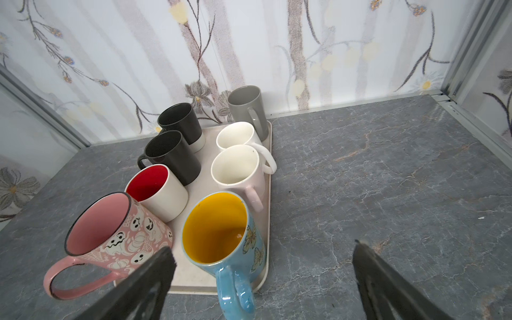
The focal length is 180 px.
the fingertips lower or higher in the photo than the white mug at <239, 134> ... Lower
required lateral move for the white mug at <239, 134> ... Left
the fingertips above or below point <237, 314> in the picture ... Above
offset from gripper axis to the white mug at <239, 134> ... 46 millimetres to the left, 51 millimetres down
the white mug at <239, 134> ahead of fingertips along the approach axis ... 301 millimetres
